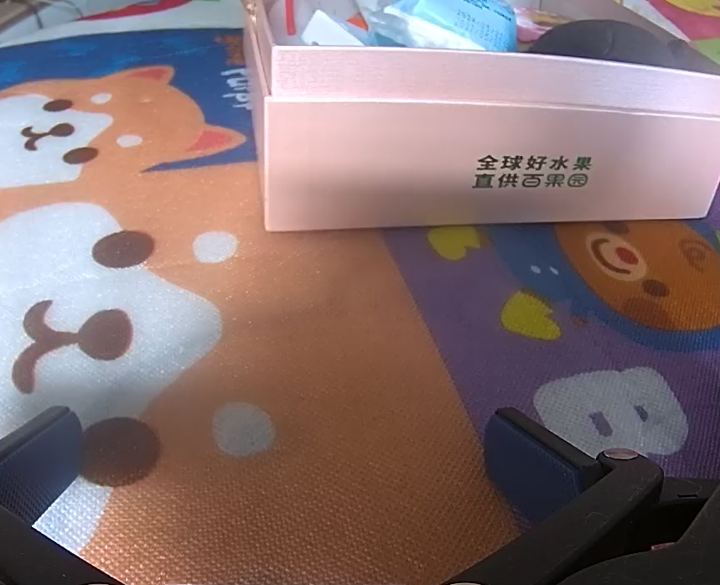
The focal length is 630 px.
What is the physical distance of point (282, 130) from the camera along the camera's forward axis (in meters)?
0.205

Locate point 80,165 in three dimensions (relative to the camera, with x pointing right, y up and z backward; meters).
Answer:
(-0.122, 0.056, -0.253)

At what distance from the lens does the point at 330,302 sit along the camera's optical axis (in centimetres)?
20.0

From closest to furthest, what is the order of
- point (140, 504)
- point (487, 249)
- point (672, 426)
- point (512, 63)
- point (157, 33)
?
point (140, 504)
point (672, 426)
point (512, 63)
point (487, 249)
point (157, 33)

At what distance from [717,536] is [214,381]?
0.134 m

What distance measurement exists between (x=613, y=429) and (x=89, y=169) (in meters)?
0.228

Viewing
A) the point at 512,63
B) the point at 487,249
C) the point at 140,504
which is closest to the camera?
the point at 140,504

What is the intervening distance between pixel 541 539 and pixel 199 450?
10.0cm

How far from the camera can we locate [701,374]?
0.607 ft

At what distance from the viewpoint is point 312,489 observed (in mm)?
147

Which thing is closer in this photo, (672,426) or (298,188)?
(672,426)

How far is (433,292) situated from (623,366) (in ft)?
0.219

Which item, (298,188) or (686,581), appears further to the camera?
(298,188)

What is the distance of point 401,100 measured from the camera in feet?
0.670

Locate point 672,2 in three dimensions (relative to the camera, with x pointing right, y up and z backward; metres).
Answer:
(0.344, 0.301, -0.562)

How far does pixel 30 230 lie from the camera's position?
8.49 inches

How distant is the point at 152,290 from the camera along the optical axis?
0.197 meters

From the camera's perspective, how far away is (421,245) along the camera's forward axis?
225mm

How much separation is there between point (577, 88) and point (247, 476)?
0.561ft

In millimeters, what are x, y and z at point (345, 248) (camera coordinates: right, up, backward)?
(-5, 15, -221)

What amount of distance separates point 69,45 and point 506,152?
301 millimetres

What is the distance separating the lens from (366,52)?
19.4 cm

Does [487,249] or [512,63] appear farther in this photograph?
[487,249]
